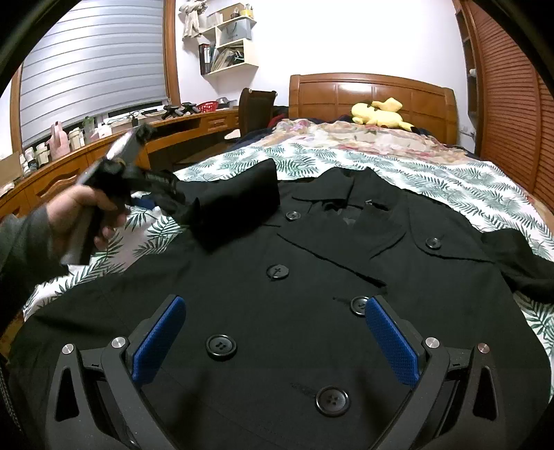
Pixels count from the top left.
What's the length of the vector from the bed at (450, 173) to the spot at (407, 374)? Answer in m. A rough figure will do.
0.8 m
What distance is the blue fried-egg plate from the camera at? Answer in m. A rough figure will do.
not found
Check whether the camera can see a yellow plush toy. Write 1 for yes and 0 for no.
1
